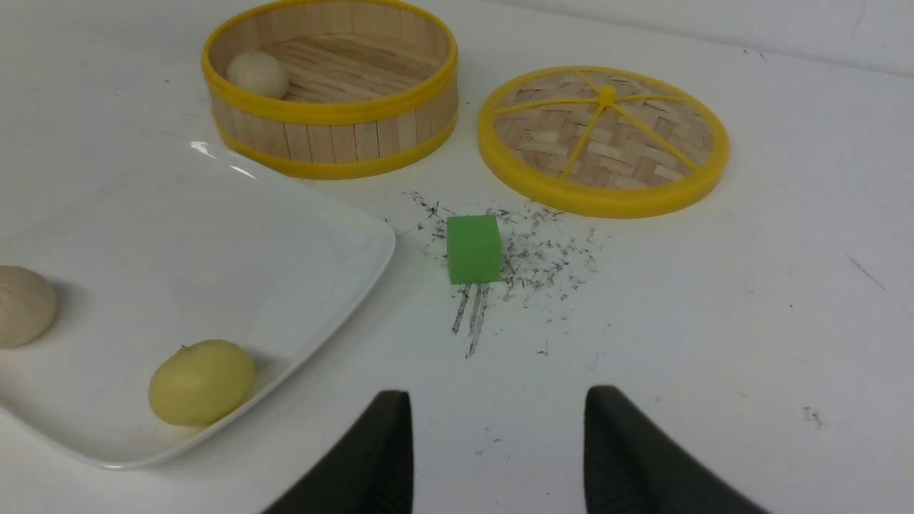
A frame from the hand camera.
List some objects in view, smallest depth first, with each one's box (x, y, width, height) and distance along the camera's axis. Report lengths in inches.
yellow dumpling: [149, 340, 107, 87]; 13.2 in
green block: [447, 216, 55, 68]; 17.2 in
white plate: [0, 143, 395, 326]; 18.4 in
woven bamboo steamer lid: [478, 66, 251, 152]; 21.2 in
bamboo steamer basket: [201, 0, 257, 179]; 23.0 in

